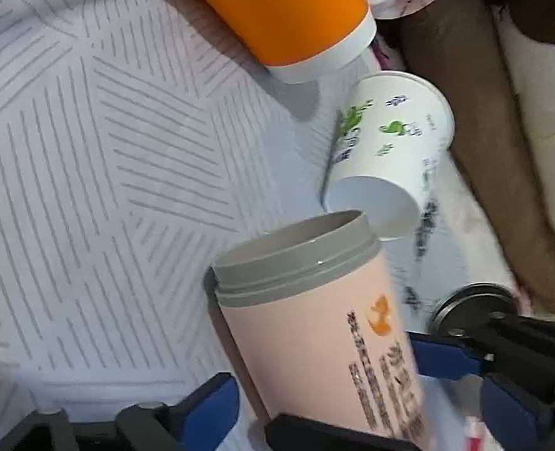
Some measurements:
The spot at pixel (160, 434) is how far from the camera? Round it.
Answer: approx. 0.08 metres
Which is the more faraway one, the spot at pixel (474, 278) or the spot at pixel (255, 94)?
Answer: the spot at pixel (474, 278)
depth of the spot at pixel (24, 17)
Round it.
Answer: approx. 0.12 metres
